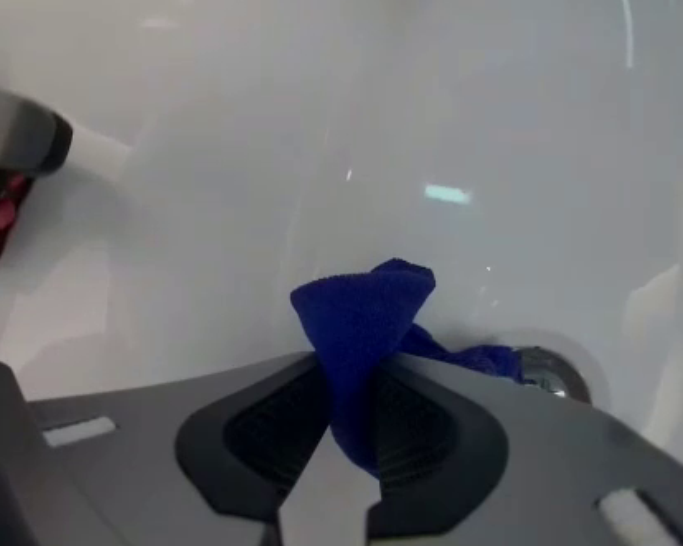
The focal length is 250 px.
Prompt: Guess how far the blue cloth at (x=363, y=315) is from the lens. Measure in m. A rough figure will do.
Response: 0.10 m

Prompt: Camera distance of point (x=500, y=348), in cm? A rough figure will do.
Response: 12 cm

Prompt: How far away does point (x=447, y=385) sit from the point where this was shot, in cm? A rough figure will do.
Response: 7 cm

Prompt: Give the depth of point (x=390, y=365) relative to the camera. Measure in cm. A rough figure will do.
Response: 9 cm

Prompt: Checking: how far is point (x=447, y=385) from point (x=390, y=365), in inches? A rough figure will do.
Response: 1 in

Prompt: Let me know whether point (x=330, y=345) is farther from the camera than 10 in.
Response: No

